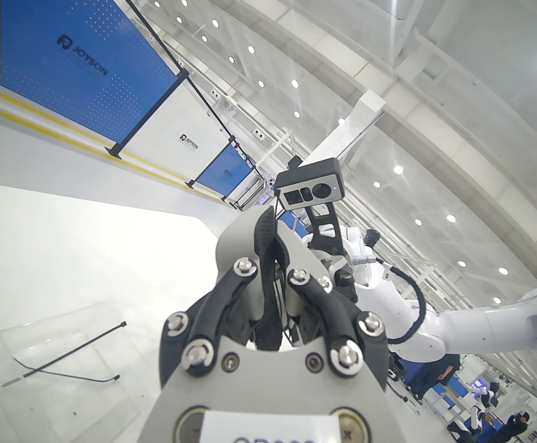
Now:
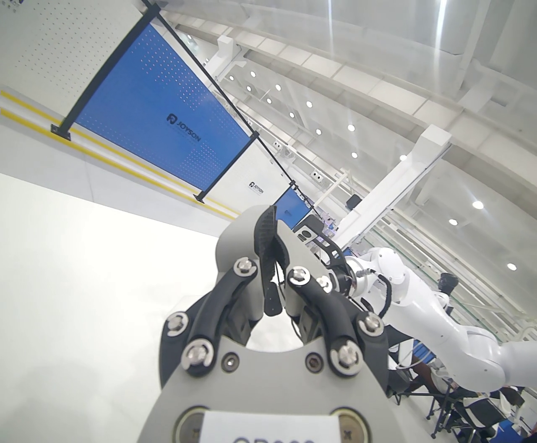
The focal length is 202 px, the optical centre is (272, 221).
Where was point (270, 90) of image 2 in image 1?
[206, 26]
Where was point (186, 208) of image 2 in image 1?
[96, 165]
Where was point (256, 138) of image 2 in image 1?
[185, 79]
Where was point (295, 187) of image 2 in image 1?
[236, 144]
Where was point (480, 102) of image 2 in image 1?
[413, 72]
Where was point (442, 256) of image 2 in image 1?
[366, 214]
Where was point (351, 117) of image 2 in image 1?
[295, 71]
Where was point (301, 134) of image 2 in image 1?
[242, 84]
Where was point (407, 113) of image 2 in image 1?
[349, 74]
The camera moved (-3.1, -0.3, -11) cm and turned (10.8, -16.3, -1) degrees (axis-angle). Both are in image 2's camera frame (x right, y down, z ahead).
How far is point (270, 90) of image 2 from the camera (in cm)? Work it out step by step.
In image 1: (206, 26)
Lens distortion: too large to triangulate
Depth ≈ 577.8 cm
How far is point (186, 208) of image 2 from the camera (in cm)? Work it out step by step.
In image 1: (96, 165)
Lens distortion: too large to triangulate
Depth ≈ 225.5 cm
